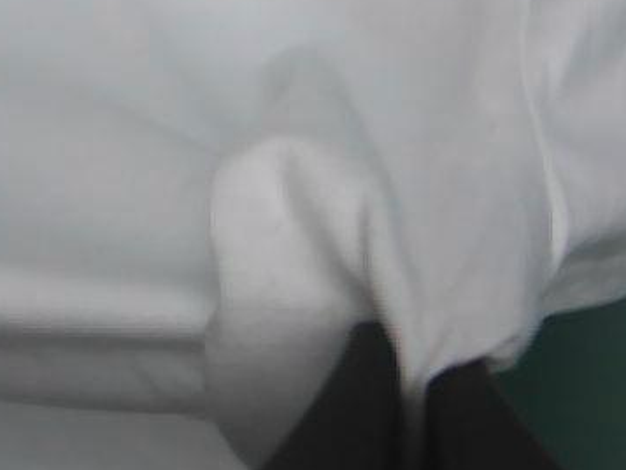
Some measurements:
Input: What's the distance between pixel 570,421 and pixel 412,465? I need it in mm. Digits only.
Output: 211
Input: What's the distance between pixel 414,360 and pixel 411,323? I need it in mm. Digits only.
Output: 9
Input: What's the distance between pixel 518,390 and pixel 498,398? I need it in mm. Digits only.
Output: 218
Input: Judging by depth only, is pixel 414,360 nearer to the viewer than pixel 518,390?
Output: Yep.
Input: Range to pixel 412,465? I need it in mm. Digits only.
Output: 109
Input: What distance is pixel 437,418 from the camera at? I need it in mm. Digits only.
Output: 93
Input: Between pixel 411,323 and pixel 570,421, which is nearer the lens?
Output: pixel 411,323
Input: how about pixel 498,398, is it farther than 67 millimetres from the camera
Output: Yep.
